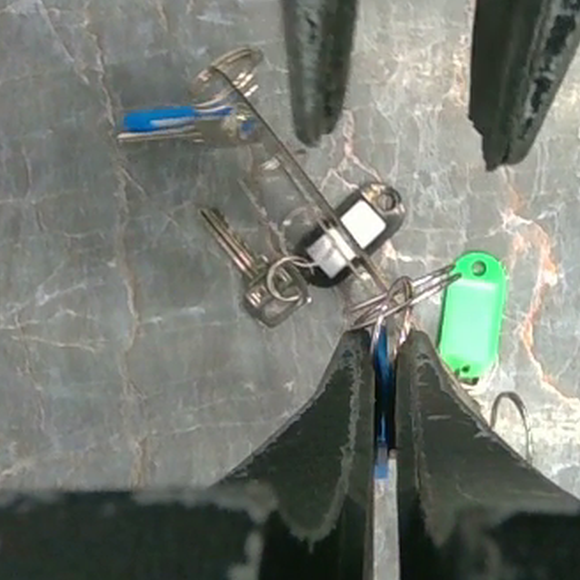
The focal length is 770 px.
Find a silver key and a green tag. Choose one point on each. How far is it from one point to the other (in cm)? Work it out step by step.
Silver key: at (246, 269), depth ≈ 29.0 cm
Green tag: at (471, 315), depth ≈ 30.4 cm
Offset in the image plane ≈ 8.8 cm
Depth offset = 30.4 - 29.0 = 1.4 cm
Distance = sqrt(offset in the image plane^2 + depth offset^2) = sqrt(8.8^2 + 1.4^2) = 8.9 cm
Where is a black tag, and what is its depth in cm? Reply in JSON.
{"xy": [365, 220], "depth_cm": 29.6}
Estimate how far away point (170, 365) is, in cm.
28.8
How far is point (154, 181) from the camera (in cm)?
28.3
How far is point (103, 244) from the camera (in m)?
0.28
